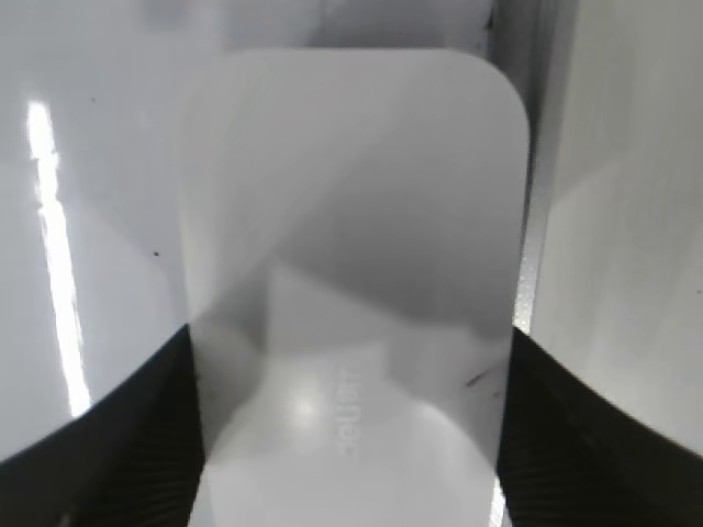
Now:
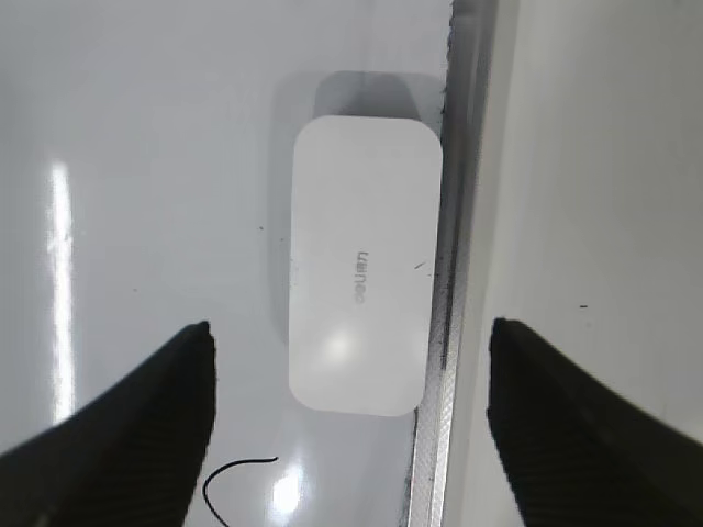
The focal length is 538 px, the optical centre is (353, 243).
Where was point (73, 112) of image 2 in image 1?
out of view
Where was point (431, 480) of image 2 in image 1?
out of view
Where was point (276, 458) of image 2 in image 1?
out of view
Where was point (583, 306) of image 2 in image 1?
out of view
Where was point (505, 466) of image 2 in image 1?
on the gripper
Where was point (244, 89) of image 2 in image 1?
out of view
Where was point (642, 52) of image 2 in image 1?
out of view
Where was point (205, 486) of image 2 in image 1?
out of view
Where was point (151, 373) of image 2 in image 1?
on the gripper
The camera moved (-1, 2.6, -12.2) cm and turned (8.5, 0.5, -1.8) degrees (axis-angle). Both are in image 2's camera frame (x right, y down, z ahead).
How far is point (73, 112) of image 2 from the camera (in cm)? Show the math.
Same point in image 1: out of view, so can't triangulate
Depth: about 25.3 cm
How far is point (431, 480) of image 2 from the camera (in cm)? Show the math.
Same point in image 1: out of view, so can't triangulate
Depth: about 27.3 cm
